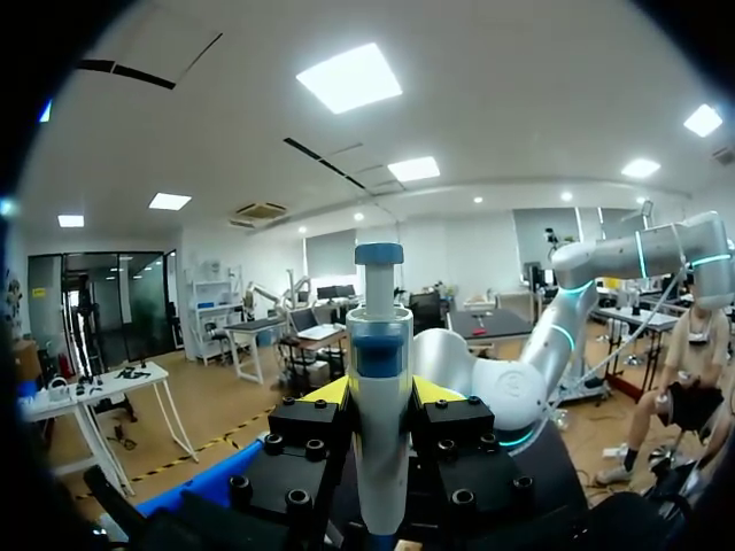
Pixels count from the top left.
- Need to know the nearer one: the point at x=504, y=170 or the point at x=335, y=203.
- The point at x=504, y=170
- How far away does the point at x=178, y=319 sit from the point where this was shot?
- 428 centimeters
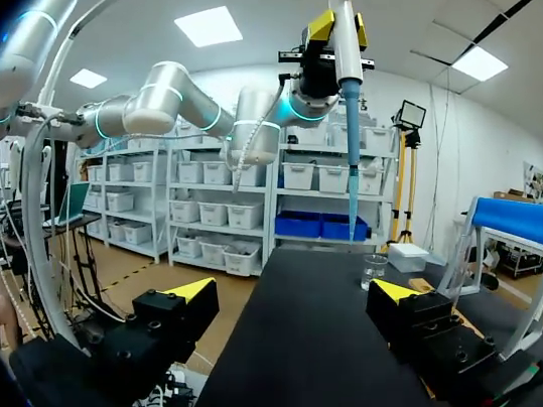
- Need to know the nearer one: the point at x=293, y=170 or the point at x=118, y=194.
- The point at x=293, y=170
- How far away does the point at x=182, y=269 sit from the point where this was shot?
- 221 centimeters
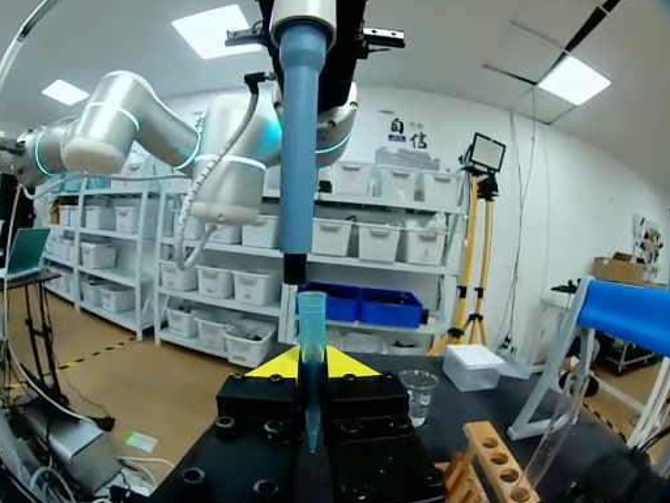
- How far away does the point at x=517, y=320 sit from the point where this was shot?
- 223 centimeters
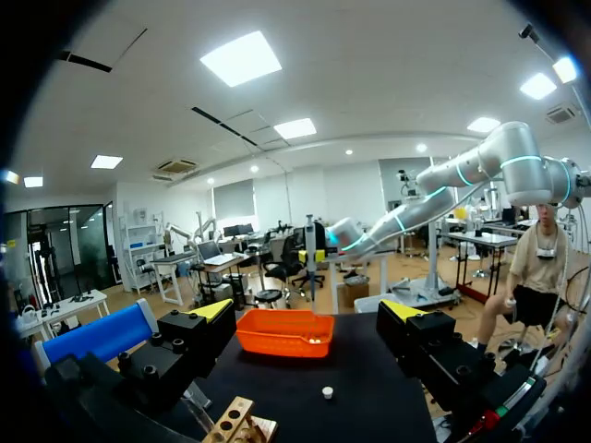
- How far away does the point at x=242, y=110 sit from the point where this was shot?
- 210 centimeters
